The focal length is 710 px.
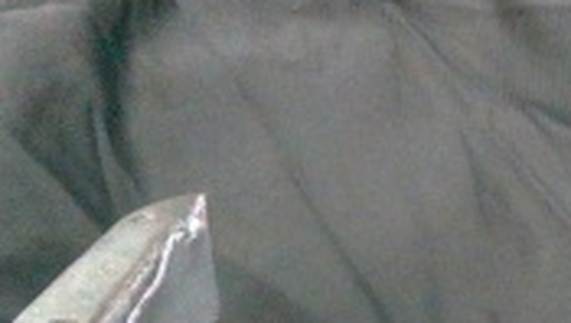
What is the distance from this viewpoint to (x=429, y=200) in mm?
147

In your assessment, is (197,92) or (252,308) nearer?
(252,308)

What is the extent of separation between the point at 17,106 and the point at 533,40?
0.393 ft

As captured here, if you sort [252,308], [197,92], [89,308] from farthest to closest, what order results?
[197,92] > [252,308] > [89,308]

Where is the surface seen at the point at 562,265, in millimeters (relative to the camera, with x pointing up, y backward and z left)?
(-22, -143, -59)

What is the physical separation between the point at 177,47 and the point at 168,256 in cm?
8.6

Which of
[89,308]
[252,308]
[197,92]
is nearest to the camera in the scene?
[89,308]

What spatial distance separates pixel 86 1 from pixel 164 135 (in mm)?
37

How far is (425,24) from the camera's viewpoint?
0.569ft

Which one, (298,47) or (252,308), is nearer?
(252,308)

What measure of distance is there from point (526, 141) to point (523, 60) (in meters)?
0.025

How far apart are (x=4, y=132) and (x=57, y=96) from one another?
0.040 feet

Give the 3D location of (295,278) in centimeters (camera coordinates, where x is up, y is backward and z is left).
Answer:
(-2.2, -13.5, -0.2)

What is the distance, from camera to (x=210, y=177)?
0.144 meters

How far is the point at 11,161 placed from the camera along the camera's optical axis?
0.140m

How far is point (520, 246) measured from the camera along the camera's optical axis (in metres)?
0.144

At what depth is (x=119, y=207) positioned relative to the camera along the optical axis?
138 millimetres

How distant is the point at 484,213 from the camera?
0.148 metres

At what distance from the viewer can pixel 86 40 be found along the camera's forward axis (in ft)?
0.514

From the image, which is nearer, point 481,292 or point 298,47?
point 481,292

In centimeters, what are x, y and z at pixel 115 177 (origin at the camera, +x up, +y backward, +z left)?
(-0.3, -14.1, 3.1)

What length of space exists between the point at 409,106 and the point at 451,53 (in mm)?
21

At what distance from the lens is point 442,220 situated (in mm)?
146
